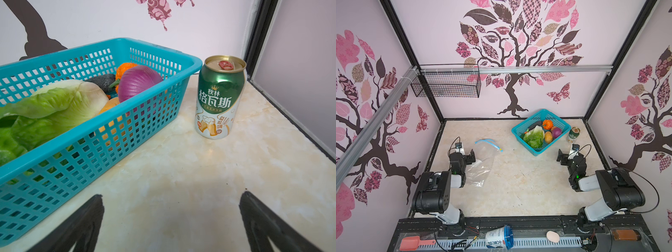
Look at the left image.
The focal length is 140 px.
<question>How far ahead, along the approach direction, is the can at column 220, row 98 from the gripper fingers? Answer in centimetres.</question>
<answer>11.6 centimetres</answer>
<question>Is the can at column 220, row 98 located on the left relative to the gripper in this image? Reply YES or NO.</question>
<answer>NO</answer>
